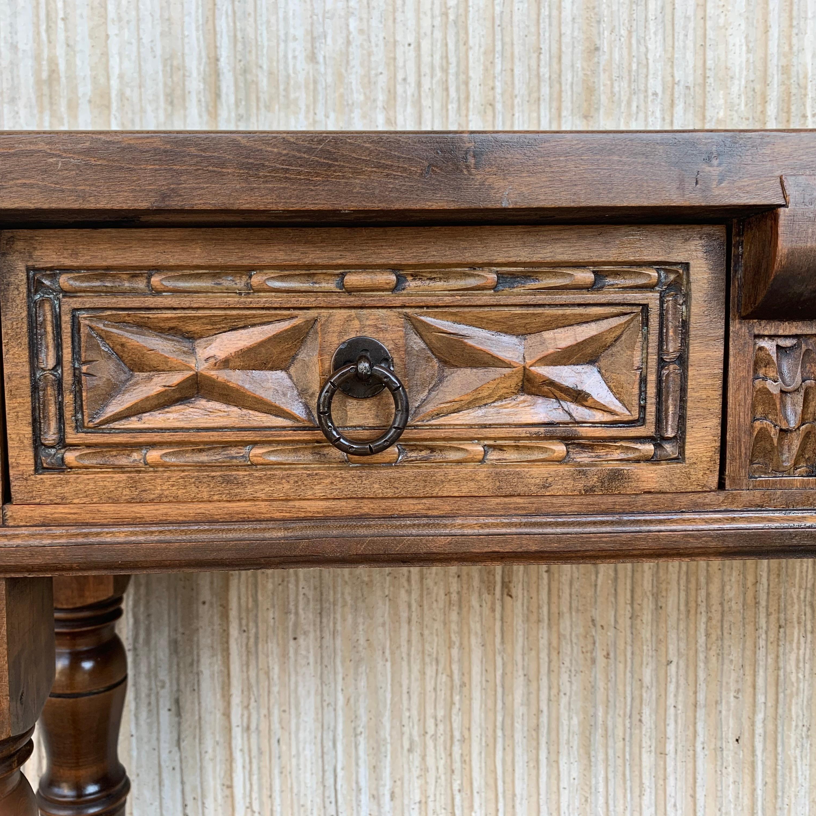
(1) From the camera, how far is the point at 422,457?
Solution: The depth is 48.5 cm.
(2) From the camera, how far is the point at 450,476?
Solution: The depth is 48.4 cm.
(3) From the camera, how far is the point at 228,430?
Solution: The depth is 48.2 cm.
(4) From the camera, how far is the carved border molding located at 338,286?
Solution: The depth is 48.0 cm.
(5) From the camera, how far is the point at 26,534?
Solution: The depth is 46.7 cm.
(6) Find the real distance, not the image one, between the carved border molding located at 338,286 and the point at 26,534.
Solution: Around 21.5 cm, point to point.
